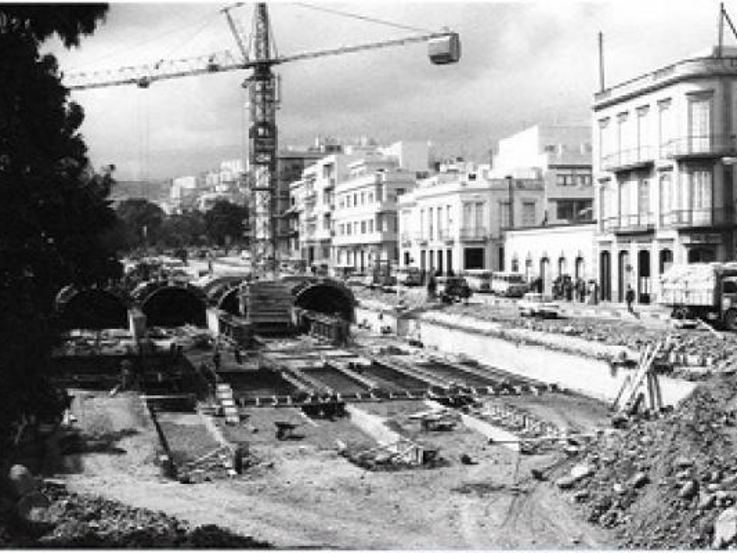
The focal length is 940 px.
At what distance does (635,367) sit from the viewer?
2736 cm

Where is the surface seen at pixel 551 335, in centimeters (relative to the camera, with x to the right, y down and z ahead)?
(651, 210, 3354)

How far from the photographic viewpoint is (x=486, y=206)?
64132 mm

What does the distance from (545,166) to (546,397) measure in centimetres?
3898

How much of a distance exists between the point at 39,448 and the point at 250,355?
18.5m

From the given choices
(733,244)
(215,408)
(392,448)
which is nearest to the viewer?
(392,448)

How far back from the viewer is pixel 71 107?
22.4 metres

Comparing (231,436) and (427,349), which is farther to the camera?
(427,349)

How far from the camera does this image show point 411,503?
17.8 meters

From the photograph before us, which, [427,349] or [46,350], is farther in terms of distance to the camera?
[427,349]

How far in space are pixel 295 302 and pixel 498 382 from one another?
62.7 feet

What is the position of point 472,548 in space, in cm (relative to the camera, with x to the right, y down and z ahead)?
(172, 452, 1562)

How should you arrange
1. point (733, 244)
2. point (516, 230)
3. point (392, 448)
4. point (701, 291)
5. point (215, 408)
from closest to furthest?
point (392, 448), point (215, 408), point (701, 291), point (733, 244), point (516, 230)

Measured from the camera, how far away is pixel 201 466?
20.1 m

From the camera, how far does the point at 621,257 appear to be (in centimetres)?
4629

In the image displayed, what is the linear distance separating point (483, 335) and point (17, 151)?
2504cm

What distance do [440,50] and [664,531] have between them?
5110cm

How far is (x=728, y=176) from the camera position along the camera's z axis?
133 feet

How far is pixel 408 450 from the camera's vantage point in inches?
827

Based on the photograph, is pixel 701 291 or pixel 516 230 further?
pixel 516 230

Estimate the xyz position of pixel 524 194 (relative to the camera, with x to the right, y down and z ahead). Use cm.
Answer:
(1060, -558, 6383)

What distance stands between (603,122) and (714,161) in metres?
8.69

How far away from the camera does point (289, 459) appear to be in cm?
2112
